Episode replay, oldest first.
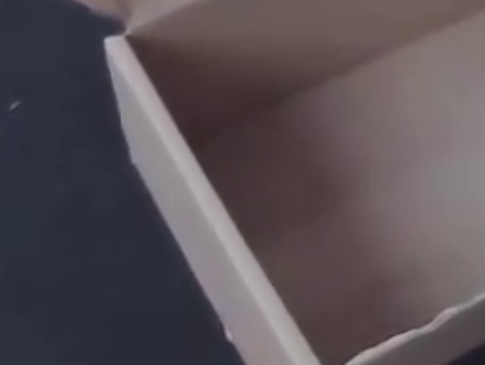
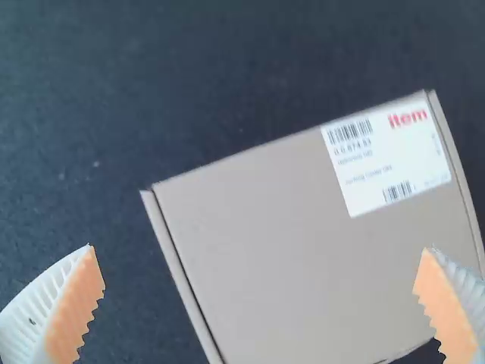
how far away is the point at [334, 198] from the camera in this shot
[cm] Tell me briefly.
Approximately 20.9 centimetres.

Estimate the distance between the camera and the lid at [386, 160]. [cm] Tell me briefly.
Its depth is about 21.3 centimetres.

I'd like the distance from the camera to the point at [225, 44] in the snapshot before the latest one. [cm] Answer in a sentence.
The camera is 34.7 centimetres from the point at [225, 44] in the snapshot before the latest one.

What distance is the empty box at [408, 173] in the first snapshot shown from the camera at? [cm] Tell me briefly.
Somewhere near 39.2 centimetres.

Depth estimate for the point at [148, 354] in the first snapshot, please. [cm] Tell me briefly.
Approximately 36.3 centimetres.

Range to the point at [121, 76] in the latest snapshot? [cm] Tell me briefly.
It's about 29.6 centimetres away.

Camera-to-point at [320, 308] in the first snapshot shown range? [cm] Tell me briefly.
Its depth is about 36.9 centimetres.

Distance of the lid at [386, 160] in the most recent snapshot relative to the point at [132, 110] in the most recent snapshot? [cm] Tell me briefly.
Somewhere around 18.7 centimetres.

